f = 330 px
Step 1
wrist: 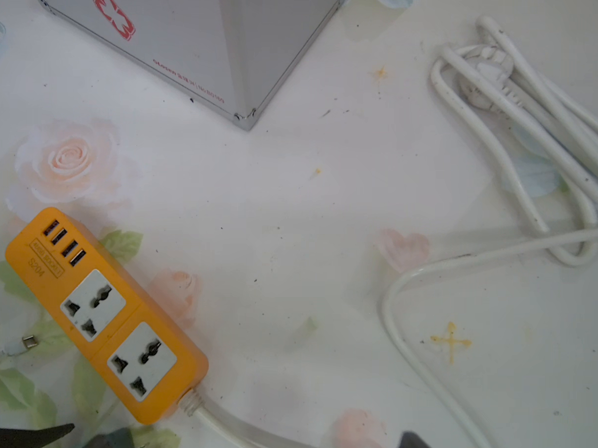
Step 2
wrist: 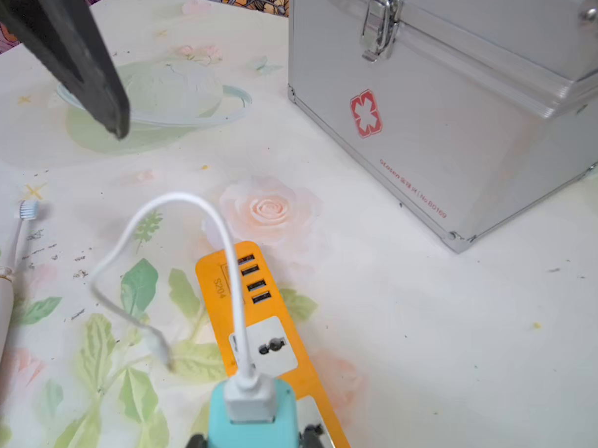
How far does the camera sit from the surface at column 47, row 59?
10.5 cm
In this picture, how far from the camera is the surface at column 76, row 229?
27.9 cm
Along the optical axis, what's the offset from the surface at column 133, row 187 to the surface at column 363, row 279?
-5.3 cm
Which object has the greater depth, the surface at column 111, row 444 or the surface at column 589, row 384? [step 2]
The surface at column 589, row 384
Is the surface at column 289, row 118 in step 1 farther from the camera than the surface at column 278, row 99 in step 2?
No
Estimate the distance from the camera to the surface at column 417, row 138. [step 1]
29.1 cm
